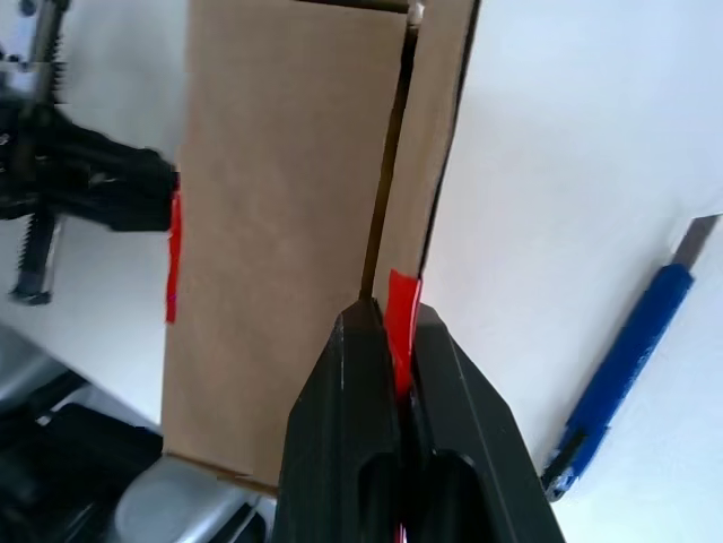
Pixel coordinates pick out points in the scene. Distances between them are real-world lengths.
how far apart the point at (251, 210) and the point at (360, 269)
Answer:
0.031m
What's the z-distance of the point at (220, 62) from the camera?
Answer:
0.106m
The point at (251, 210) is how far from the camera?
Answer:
0.109m
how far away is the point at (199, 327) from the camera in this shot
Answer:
0.114m
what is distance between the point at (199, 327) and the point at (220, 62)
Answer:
0.066m
